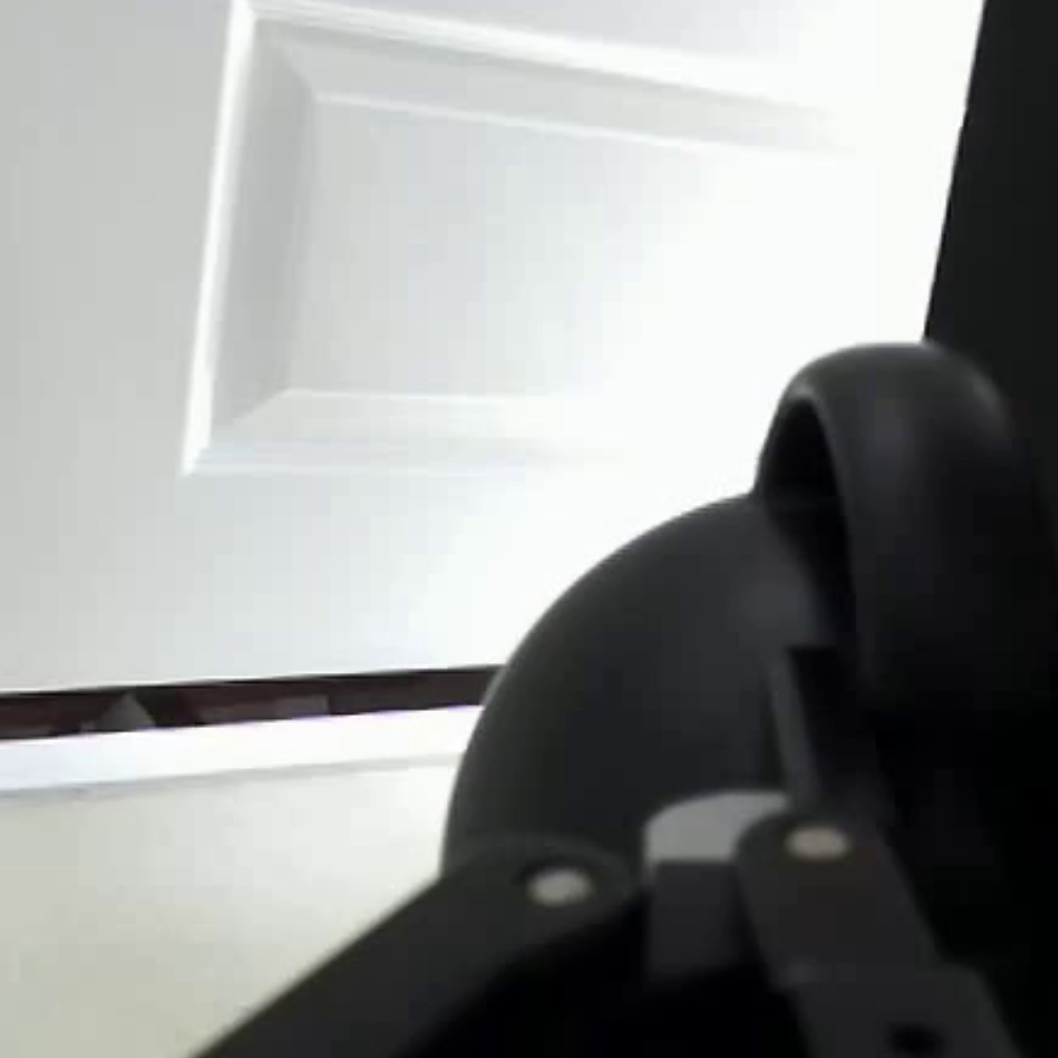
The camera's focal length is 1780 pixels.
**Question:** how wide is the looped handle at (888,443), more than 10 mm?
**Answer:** Yes

